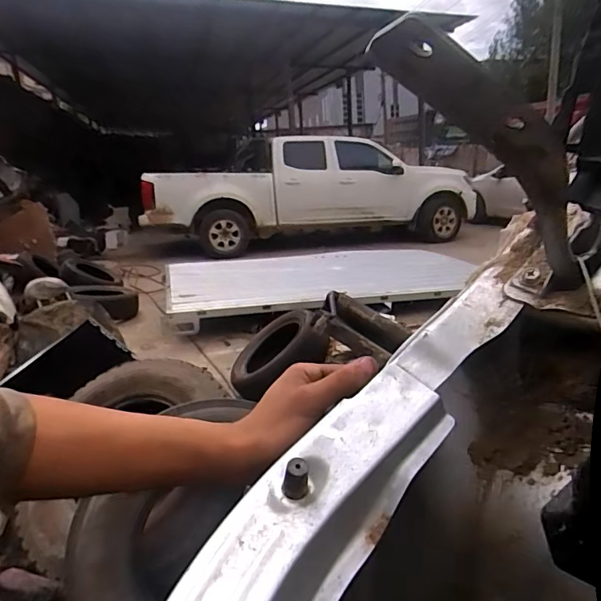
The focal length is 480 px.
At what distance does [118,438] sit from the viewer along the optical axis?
0.345 m

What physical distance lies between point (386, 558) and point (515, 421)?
0.521 feet

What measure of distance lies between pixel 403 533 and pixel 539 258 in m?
0.232

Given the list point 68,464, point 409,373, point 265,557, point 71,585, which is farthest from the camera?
point 71,585

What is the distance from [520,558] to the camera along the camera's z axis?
0.284 meters

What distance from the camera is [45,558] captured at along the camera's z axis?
4.862 feet

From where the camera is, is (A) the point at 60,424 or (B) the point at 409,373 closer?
(B) the point at 409,373

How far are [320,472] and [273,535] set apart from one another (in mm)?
42

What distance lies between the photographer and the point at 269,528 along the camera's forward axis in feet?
0.863

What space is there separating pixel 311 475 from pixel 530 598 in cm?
14.9

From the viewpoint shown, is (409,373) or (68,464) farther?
(68,464)

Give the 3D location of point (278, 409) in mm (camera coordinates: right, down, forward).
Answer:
(-16, 79, 349)

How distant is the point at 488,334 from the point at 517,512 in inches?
4.29

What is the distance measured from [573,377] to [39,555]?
5.635ft

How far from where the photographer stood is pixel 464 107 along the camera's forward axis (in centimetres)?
23.5

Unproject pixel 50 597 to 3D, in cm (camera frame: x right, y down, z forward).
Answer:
(-73.1, 86.8, 141.0)

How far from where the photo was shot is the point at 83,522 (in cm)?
121.9

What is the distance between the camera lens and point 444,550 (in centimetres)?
33.8

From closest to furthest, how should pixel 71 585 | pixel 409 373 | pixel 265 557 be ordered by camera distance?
pixel 265 557, pixel 409 373, pixel 71 585

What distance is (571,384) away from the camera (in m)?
0.299

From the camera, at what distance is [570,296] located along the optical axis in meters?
0.290

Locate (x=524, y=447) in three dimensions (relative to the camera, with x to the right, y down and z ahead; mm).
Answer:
(144, 94, 310)
